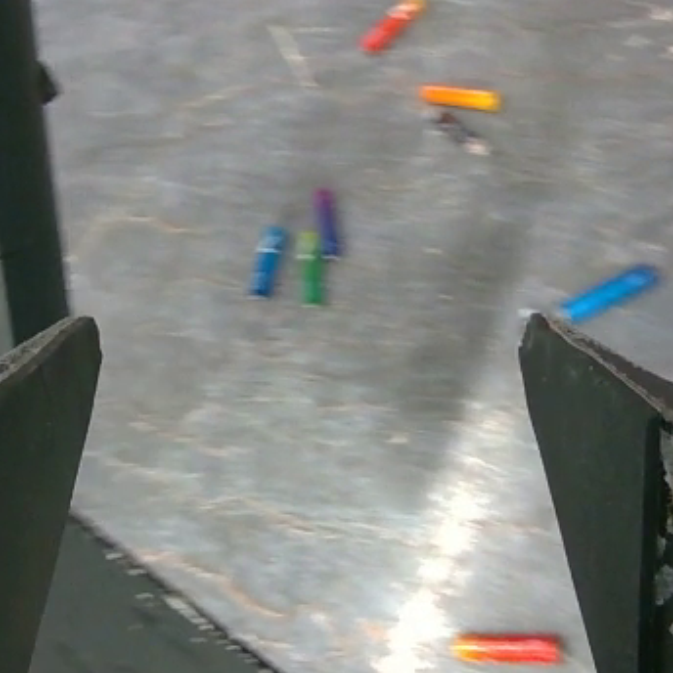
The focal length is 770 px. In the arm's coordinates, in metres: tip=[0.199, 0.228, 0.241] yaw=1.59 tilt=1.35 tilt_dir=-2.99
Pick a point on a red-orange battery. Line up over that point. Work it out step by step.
Red-orange battery: at (474, 648)
Going straight down, the gripper lands at: (571, 469)
Offset right in the picture ≈ -0.048 m
Offset up in the picture ≈ -0.070 m
Picture right, in the arm's axes = (cos(yaw), sin(yaw)) = (cos(1.59), sin(1.59)) = (-0.019, 1.000)
Picture up, in the arm's axes = (-sin(yaw), cos(yaw)) = (-1.000, -0.019)
Move = offset right × picture right + offset up × picture up = -0.048 × (-0.019, 1.000) + (-0.070) × (-1.000, -0.019) = (0.071, -0.047) m
Target = tip + move = (0.199, 0.228) + (0.071, -0.047) = (0.270, 0.181) m
Length of the move = √(0.071² + (-0.047)²) = 0.085 m
Already lined up (within 0.02 m)? 0.085 ≥ 0.02, so no
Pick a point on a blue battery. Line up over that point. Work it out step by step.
Blue battery: at (274, 237)
Going straight down, the gripper lands at: (571, 469)
Offset right in the picture ≈ -0.146 m
Offset up in the picture ≈ 0.141 m
Picture right, in the arm's axes = (cos(yaw), sin(yaw)) = (cos(1.59), sin(1.59)) = (-0.019, 1.000)
Picture up, in the arm's axes = (-sin(yaw), cos(yaw)) = (-1.000, -0.019)
Move = offset right × picture right + offset up × picture up = -0.146 × (-0.019, 1.000) + 0.141 × (-1.000, -0.019) = (-0.138, -0.149) m
Target = tip + move = (0.199, 0.228) + (-0.138, -0.149) = (0.061, 0.079) m
Length of the move = √((-0.138)² + (-0.149)²) = 0.203 m
Already lined up (within 0.02 m)? 0.203 ≥ 0.02, so no
